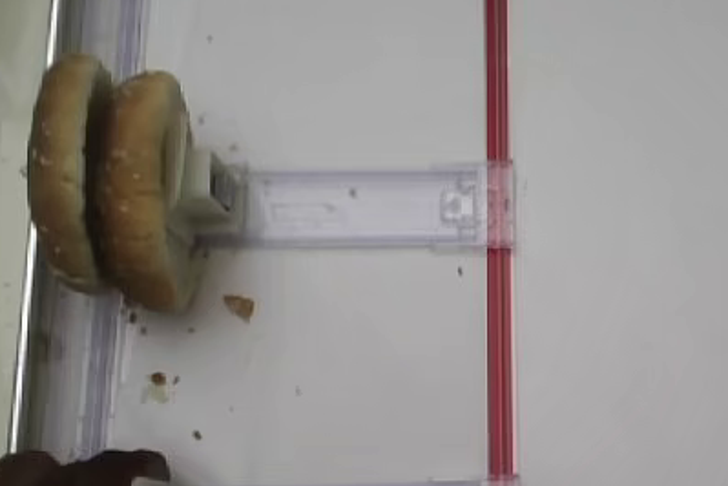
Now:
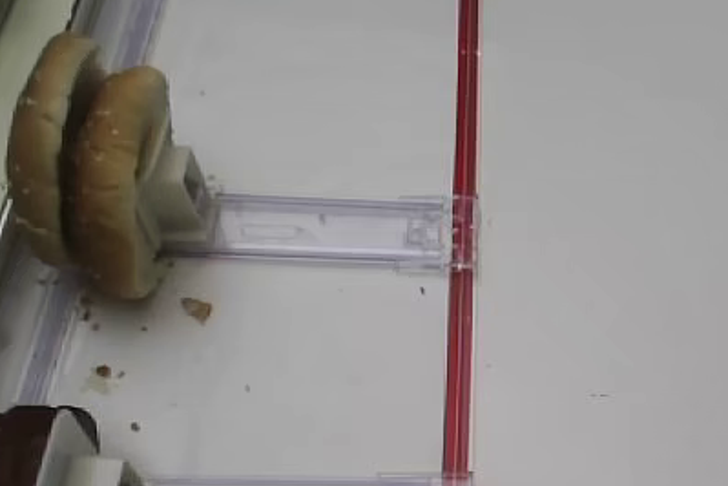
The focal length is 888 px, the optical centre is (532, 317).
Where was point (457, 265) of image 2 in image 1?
[493, 244]
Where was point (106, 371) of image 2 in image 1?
[161, 378]
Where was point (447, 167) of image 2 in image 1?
[479, 123]
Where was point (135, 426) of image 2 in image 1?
[197, 435]
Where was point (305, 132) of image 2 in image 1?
[326, 87]
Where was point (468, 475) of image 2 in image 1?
[513, 477]
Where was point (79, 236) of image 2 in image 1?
[116, 277]
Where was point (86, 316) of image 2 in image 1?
[132, 318]
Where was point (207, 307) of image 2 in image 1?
[249, 304]
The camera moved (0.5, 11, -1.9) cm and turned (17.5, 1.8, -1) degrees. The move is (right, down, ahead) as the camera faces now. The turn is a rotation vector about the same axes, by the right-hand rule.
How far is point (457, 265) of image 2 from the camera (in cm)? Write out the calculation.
Match in image 1: (493, 244)
Lens distortion: small
With the camera's turn undone = (493, 244) rotated by (-17.5, -1.8, 1) degrees = (463, 518)
Parallax in y = 518 - 265 = 253 px
Pixels from centre = 518 - 317 = 201 px
Depth = (focal length · move down - pixels from centre · move ahead) / parallax = (888 · 11 - 201 · (-1.9)) / 253 = (9768 - (-381.9)) / 253 = 10149.9 / 253 = 40.1 cm
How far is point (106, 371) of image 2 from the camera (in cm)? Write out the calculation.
Match in image 1: (161, 378)
Lens distortion: small
With the camera's turn undone = (161, 378) rotated by (-17.5, -1.8, 1) degrees = (96, 661)
Parallax in y = 661 - 371 = 290 px
Pixels from centre = 661 - 317 = 344 px
Depth = (focal length · move down - pixels from centre · move ahead) / parallax = (888 · 11 - 344 · (-1.9)) / 290 = (9768 - (-653.6)) / 290 = 10421.6 / 290 = 35.9 cm
